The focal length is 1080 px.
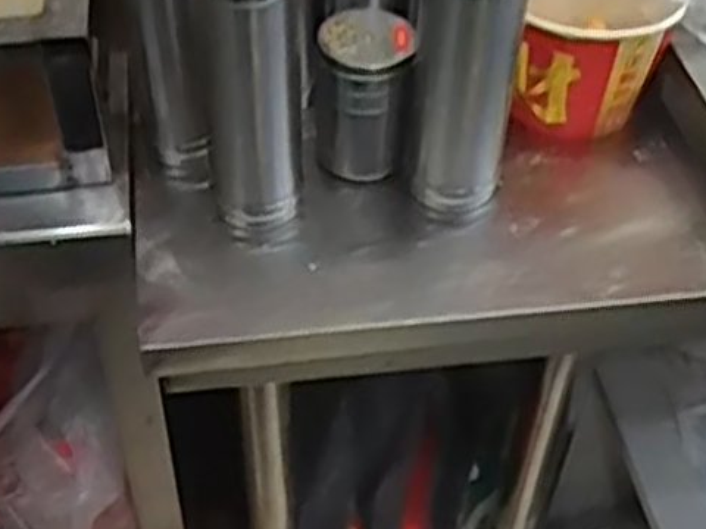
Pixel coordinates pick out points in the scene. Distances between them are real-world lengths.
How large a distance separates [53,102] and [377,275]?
0.806 feet

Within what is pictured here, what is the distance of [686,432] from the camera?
95.5 centimetres

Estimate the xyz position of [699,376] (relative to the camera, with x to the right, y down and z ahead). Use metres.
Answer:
(0.296, 0.097, 0.951)

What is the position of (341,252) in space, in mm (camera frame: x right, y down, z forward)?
(-8, -9, 752)

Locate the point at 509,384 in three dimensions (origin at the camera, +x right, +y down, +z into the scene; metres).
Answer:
(0.162, 0.125, 1.131)

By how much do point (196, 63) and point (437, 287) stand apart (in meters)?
0.210

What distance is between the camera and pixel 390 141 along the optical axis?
0.737 m

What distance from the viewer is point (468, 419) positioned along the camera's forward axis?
1143mm

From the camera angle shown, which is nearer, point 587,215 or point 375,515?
point 587,215

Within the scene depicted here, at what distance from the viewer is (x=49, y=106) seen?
71.7cm

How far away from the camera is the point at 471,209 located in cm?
75.0

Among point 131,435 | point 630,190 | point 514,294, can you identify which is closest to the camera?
point 514,294

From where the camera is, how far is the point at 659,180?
787mm

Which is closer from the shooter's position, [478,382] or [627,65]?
[627,65]

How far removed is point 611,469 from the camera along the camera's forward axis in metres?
1.203

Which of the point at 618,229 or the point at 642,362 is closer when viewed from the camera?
the point at 618,229

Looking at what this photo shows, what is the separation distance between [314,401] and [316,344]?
323 millimetres

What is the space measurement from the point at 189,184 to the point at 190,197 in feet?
0.058

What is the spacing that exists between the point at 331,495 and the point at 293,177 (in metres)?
0.461

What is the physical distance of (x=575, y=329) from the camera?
72.1 cm

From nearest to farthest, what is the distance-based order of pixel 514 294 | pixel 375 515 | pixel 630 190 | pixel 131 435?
1. pixel 514 294
2. pixel 630 190
3. pixel 131 435
4. pixel 375 515

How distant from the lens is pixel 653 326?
29.57 inches

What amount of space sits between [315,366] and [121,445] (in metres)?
0.293
